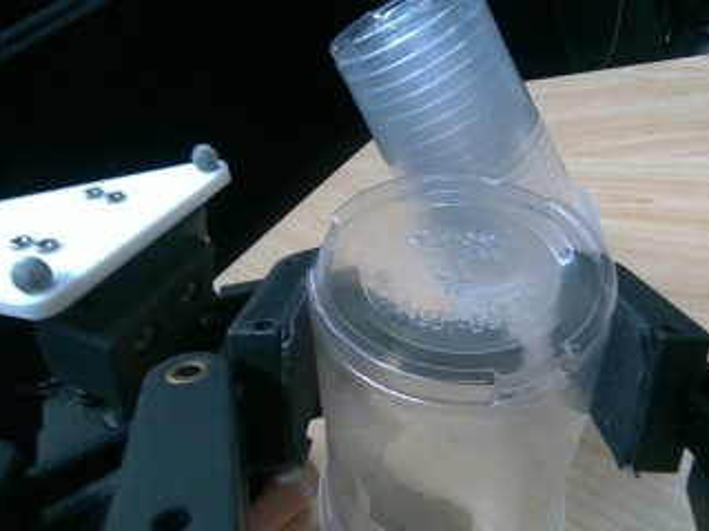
> Tell me the distance from the viewpoint to pixel <599, 91>.
42.6 cm
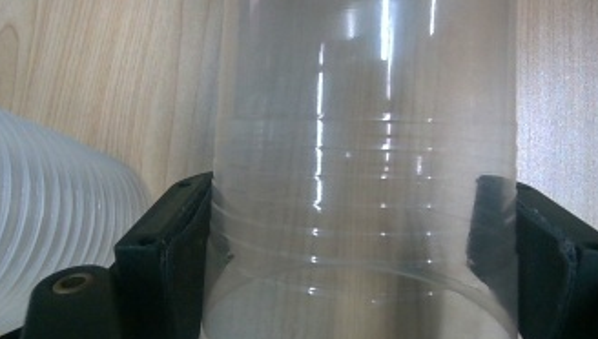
> Tell me the distance from the viewpoint to pixel <148, 121>.
17.6 cm
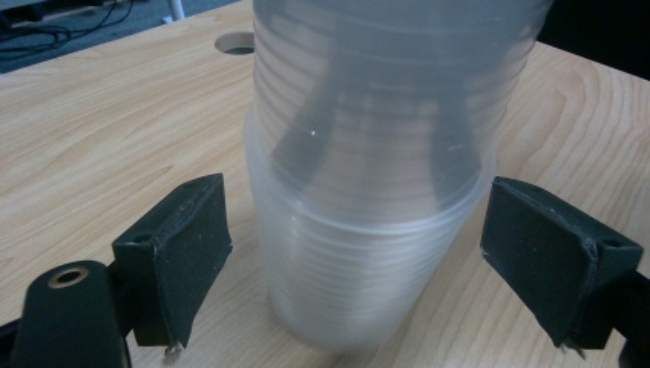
> Tell me the distance from the viewpoint to pixel <341, 200>.
7.8 cm
